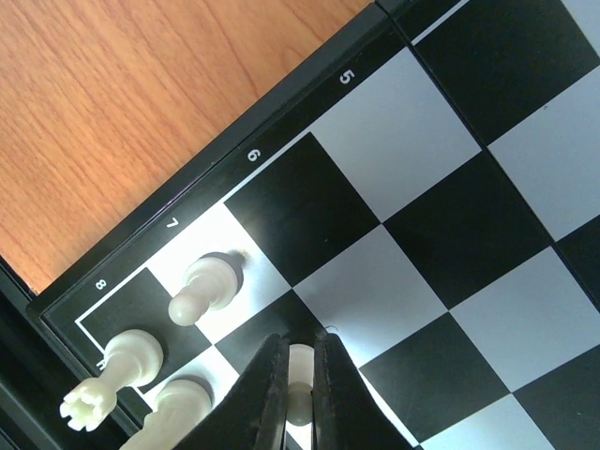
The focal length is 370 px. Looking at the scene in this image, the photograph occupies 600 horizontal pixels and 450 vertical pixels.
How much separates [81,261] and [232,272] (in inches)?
1.97

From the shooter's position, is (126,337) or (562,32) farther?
(126,337)

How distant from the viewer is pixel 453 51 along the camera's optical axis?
9.0 cm

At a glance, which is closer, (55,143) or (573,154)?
(573,154)

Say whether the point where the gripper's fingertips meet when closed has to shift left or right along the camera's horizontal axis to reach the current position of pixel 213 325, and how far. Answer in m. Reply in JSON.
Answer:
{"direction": "left", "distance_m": 0.028}

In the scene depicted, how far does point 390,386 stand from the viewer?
0.358 feet

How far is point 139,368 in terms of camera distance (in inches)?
4.22

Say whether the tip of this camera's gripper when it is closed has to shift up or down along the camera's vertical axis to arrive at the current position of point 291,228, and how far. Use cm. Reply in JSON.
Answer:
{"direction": "up", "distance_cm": 3.3}

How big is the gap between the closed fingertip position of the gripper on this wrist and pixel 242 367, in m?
0.028

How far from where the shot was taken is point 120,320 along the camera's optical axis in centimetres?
11.5

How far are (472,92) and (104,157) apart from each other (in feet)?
0.372

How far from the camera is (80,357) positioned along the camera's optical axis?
4.70 inches

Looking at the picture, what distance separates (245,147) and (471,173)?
0.197ft

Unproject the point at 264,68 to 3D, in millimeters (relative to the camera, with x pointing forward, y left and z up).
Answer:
(111, 11, 47)

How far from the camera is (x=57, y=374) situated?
0.548 feet

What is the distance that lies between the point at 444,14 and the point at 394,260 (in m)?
0.063

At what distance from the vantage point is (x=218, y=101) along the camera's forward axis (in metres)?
0.114

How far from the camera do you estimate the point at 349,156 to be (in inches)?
3.84

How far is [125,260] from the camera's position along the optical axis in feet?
0.363

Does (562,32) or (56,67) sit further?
(56,67)

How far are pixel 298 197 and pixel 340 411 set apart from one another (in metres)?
0.058

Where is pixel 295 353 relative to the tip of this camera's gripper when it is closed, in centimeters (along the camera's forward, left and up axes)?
(1.2, 0.2, -0.4)

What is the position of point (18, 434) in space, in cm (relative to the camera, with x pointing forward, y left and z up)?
(15.3, 11.9, -8.8)

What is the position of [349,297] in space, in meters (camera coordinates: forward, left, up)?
(0.105, -0.014, -0.021)

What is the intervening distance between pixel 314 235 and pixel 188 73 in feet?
0.210
